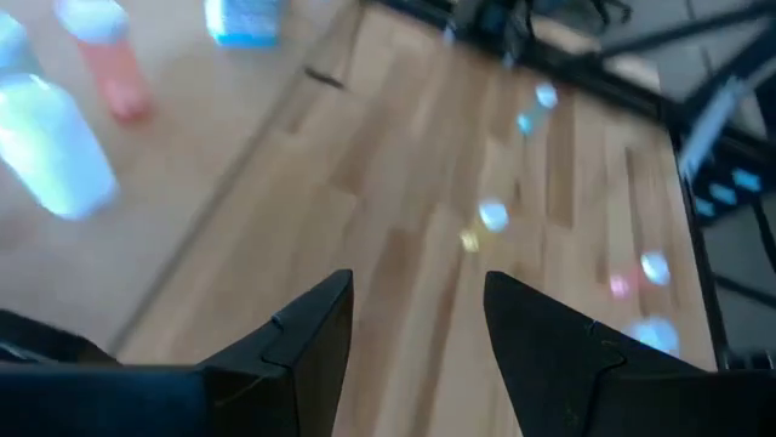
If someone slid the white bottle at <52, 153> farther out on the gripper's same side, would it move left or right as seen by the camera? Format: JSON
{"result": "left"}
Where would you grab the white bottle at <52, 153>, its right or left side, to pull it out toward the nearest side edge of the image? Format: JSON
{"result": "left"}
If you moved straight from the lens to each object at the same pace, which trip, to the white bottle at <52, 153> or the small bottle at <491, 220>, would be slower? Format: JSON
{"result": "the small bottle"}
